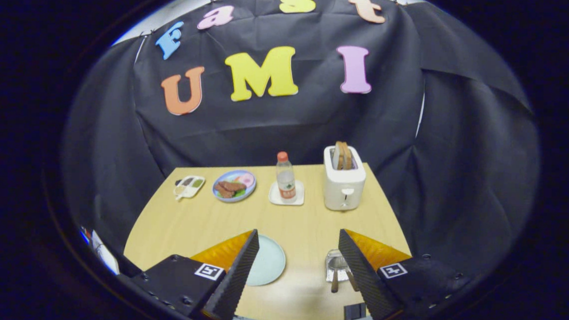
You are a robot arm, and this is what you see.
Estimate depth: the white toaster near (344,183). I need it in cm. About 43.0 cm from the camera.
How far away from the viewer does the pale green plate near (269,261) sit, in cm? Around 37.3 cm.
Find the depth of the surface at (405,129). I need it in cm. Roughly 68.7 cm.
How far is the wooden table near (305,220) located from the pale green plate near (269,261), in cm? About 20.4 cm, straight-line.
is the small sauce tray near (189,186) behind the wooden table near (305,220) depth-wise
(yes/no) Yes
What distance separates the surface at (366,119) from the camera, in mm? It's about 743 mm away.
